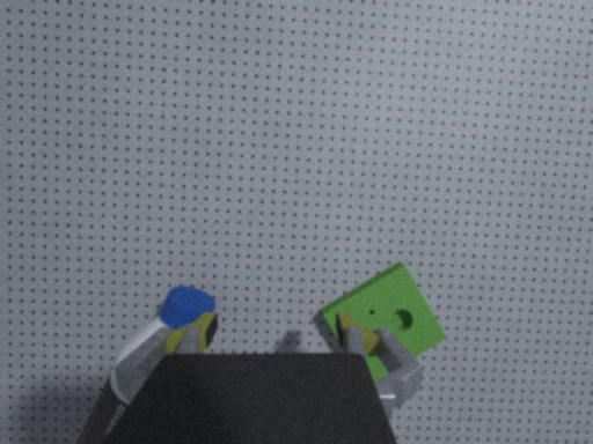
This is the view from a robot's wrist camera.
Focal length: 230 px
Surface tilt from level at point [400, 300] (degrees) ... 0
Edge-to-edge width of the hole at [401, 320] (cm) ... 1.6
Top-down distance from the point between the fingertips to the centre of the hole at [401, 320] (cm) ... 8.9
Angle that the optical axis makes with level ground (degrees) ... 87
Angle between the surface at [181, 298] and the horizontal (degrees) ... 90
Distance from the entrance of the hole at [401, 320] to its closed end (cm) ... 0.7
